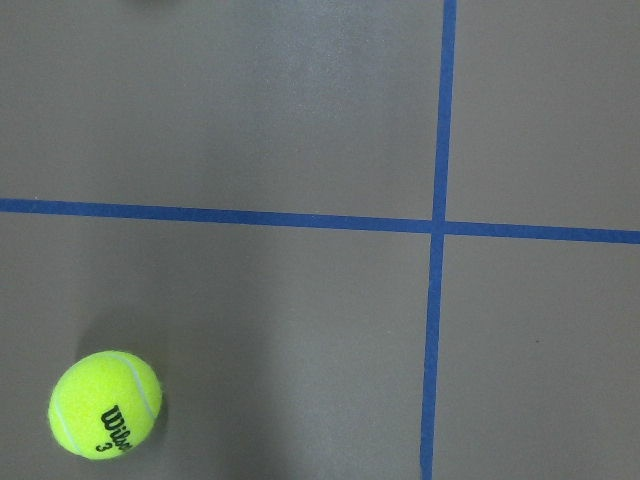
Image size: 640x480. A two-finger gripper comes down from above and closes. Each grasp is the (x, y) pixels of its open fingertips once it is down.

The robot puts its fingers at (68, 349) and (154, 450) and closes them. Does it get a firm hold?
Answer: Yes

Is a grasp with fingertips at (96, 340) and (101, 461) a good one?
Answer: Yes

